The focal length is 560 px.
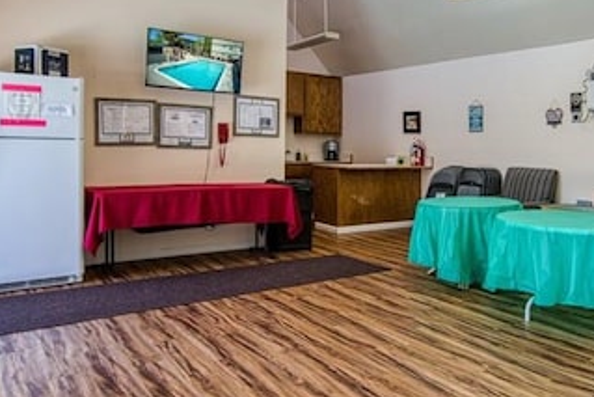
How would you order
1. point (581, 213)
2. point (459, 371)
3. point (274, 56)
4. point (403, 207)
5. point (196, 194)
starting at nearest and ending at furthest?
point (459, 371)
point (581, 213)
point (196, 194)
point (274, 56)
point (403, 207)

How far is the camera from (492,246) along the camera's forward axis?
13.1 feet

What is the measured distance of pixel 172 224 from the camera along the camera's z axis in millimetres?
5520

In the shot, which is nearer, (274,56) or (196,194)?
(196,194)

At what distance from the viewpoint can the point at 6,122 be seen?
15.6 feet

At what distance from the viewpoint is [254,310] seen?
166 inches

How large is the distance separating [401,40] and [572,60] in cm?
255

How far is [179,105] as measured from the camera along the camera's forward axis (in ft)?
20.6

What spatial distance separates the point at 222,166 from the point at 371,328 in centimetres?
337

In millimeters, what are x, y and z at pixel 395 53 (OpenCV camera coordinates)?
(1485, -2163, 8139)

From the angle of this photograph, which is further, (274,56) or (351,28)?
(351,28)

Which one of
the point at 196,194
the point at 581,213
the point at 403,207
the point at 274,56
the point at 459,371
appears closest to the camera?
the point at 459,371

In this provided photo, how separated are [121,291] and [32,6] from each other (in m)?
2.75

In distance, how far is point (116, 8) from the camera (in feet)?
19.3

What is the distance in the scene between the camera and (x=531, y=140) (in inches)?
256

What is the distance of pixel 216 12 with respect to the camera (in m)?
6.33

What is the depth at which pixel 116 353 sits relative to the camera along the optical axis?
3.48 metres

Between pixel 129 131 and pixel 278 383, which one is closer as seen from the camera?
pixel 278 383

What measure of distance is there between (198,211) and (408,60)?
4207 millimetres

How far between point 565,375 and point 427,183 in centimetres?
547

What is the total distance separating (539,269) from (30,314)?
3.50 meters

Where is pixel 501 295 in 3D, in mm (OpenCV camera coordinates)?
(1642, 777, 4294)

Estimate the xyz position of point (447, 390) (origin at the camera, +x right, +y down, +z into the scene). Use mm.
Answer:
(751, 947, 2713)
